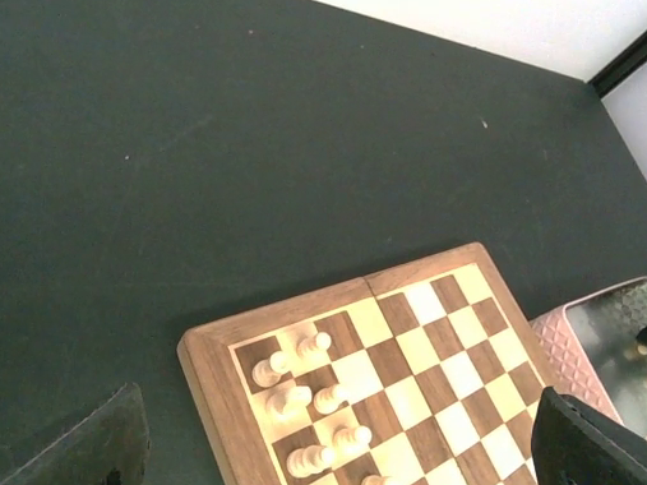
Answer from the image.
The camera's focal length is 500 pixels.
> Which of the spot at <105, 298> and the spot at <497, 120> is the camera farther from?
the spot at <497, 120>
> Along the viewing direction, how far away is the spot at <476, 183> in mm?
548 millimetres
> How far does the camera sit from the spot at <232, 471> in mm?
281 millimetres
